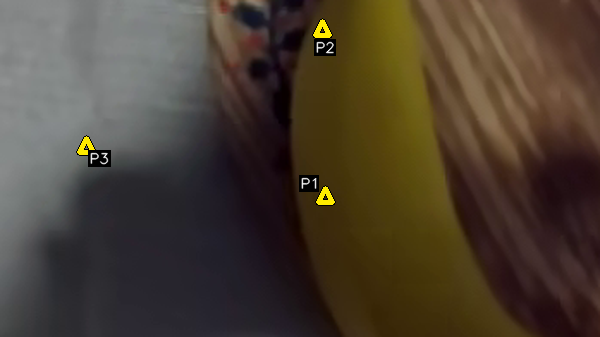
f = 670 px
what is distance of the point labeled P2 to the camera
12.6cm.
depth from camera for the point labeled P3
15.5cm.
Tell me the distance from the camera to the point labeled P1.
12.5cm.
